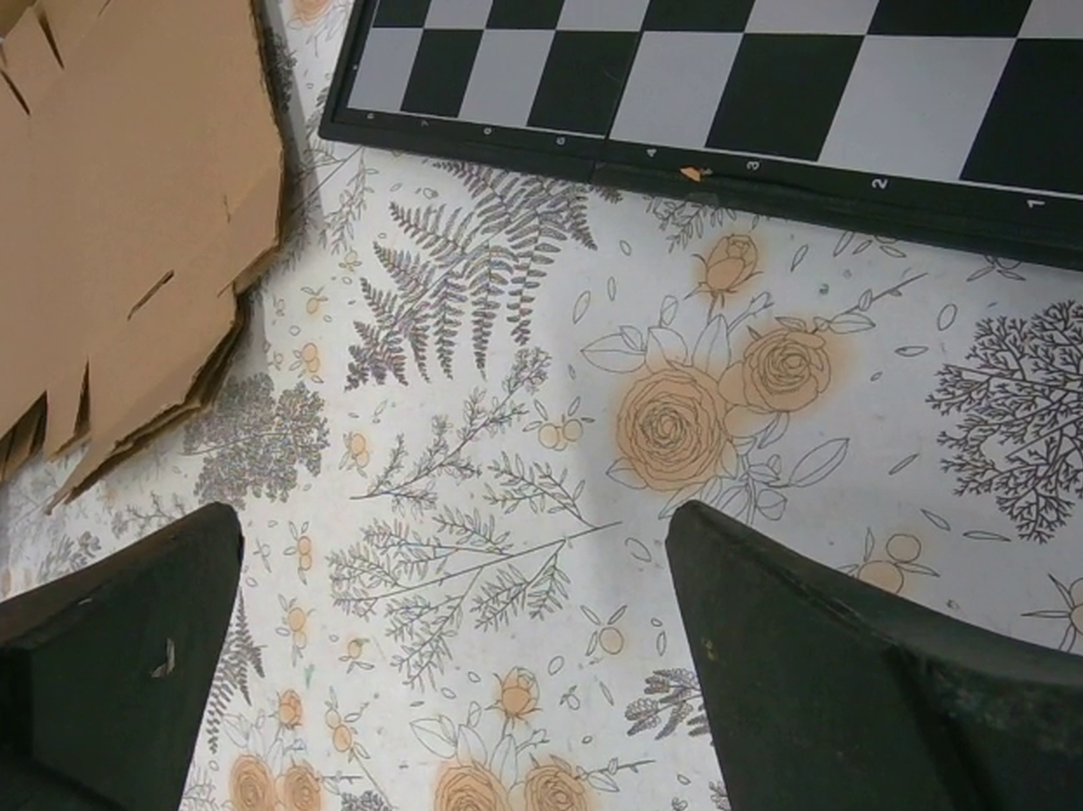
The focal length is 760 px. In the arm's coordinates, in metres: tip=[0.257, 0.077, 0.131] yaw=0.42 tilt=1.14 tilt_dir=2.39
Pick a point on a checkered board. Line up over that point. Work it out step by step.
Checkered board: at (960, 117)
Spot straight below the gripper: (709, 516)
Offset right in the picture ≈ 0.079 m
Offset up in the picture ≈ 0.101 m
Picture right, in the arm's axes = (cos(yaw), sin(yaw)) = (cos(0.42), sin(0.42)) = (0.913, 0.408)
Picture up, in the arm's axes = (-sin(yaw), cos(yaw)) = (-0.408, 0.913)
Move = offset right × picture right + offset up × picture up = 0.079 × (0.913, 0.408) + 0.101 × (-0.408, 0.913) = (0.031, 0.124) m
Goal = tip + move = (0.257, 0.077) + (0.031, 0.124) = (0.288, 0.201) m
Distance to move = √(0.031² + 0.124²) = 0.128 m
Lined up already (within 0.02 m)? 0.128 ≥ 0.02, so no
